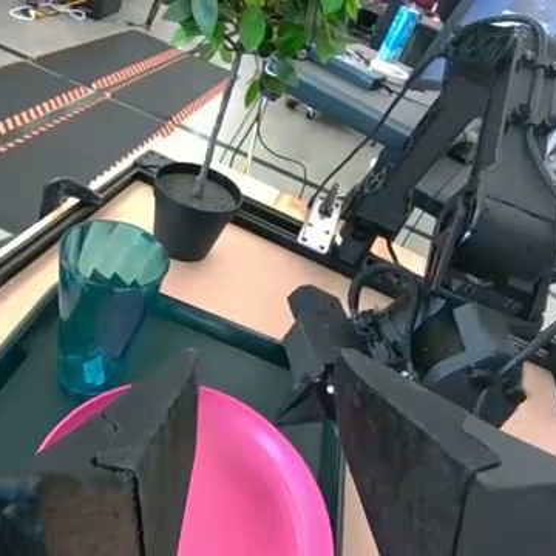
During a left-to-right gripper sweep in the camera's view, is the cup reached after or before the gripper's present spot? before
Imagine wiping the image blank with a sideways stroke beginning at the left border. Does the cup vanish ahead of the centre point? yes
